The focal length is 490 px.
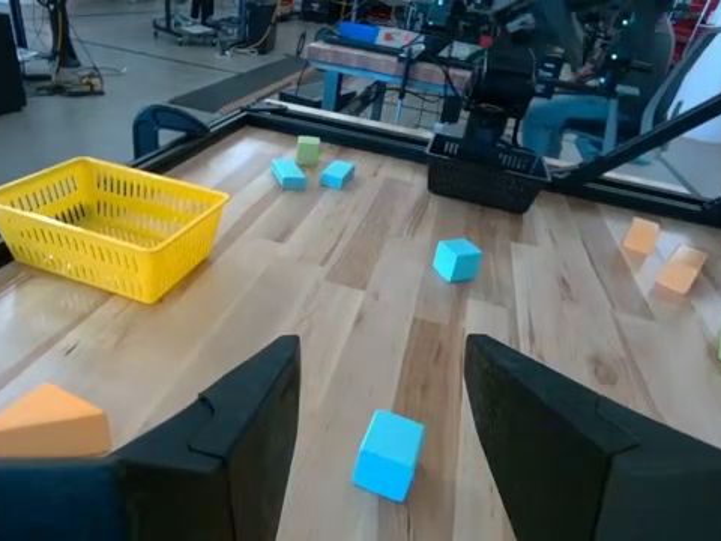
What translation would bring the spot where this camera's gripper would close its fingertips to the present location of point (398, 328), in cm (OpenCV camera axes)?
(2.4, 2.6, 28.2)

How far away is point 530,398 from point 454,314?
0.348 m

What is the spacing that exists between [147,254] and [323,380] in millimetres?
148

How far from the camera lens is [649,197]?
28.56 inches

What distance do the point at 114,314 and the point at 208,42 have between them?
614.7cm

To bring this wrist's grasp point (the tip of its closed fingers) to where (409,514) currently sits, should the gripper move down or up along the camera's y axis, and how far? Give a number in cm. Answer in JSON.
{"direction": "down", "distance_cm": 10.9}

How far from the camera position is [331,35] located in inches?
79.83

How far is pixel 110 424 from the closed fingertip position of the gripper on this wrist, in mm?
231

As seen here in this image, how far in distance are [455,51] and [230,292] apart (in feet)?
6.534

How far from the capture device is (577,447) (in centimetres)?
6.6

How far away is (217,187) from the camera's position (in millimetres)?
570

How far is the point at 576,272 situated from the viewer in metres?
0.525

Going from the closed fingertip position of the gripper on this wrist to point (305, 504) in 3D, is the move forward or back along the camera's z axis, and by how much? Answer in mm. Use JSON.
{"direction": "forward", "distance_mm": 141}

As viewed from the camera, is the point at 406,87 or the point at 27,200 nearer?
the point at 27,200

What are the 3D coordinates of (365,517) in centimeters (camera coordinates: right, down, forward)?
(0.3, 12.8, 24.9)

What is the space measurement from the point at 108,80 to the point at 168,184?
16.182ft

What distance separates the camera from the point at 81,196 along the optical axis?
438 millimetres

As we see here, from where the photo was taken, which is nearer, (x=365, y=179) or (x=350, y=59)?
(x=365, y=179)

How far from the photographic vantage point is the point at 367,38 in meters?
2.063

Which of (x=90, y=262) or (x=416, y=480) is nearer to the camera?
(x=416, y=480)

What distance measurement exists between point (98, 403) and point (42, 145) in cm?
345.1

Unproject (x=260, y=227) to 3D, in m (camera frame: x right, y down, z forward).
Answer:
(-0.104, -0.044, 0.502)

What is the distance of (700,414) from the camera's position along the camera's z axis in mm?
360

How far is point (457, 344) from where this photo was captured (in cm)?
38.6

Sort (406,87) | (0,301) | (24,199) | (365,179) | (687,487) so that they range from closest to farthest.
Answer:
1. (687,487)
2. (0,301)
3. (24,199)
4. (365,179)
5. (406,87)

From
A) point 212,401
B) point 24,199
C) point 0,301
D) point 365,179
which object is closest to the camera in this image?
point 212,401

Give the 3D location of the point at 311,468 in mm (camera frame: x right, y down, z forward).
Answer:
(-27, 110, 269)
